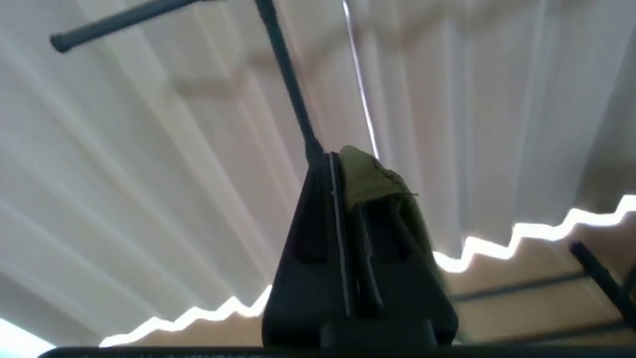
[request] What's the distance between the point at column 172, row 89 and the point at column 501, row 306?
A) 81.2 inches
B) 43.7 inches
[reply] B
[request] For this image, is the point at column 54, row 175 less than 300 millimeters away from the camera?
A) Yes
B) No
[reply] B
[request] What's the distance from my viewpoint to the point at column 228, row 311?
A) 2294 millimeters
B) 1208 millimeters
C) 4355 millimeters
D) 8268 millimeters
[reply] B
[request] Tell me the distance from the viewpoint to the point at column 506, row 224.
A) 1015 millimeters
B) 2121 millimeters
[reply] A
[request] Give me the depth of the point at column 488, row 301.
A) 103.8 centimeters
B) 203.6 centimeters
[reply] A
